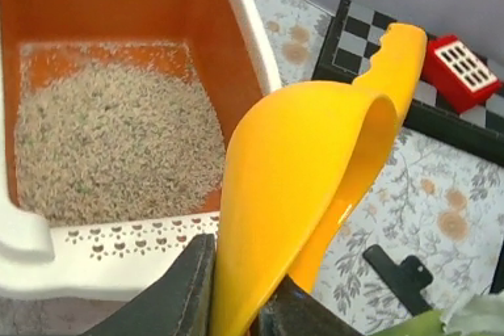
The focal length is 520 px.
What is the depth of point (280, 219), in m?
0.117
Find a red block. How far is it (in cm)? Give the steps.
Pixel: (458, 74)
Edge pixels: (438, 91), (474, 55)
Apparent size = sqrt((474 - 438)**2 + (91 - 55)**2) = 51 px
Physical size ~ 6.9 cm
Distance = focal length * physical size / apparent size = 520 * 6.9 / 51 = 70.4 cm
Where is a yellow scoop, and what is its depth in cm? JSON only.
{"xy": [309, 148], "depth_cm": 13.1}
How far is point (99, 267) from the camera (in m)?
0.371
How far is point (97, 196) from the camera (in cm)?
49.9
